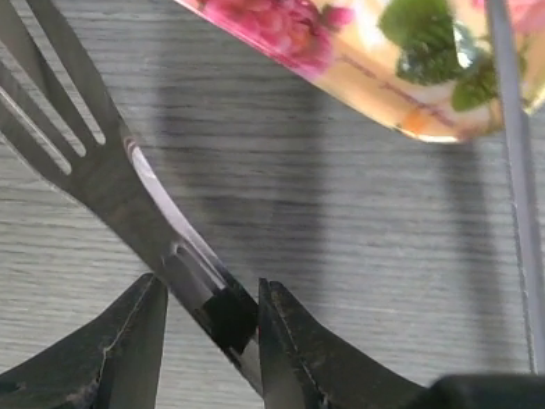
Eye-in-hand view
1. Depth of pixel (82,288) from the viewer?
159 mm
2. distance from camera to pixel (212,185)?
146 mm
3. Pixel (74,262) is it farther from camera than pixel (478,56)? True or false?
true
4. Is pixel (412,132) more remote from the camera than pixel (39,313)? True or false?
false
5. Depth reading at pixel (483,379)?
35 mm
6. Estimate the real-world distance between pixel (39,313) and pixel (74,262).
23 mm
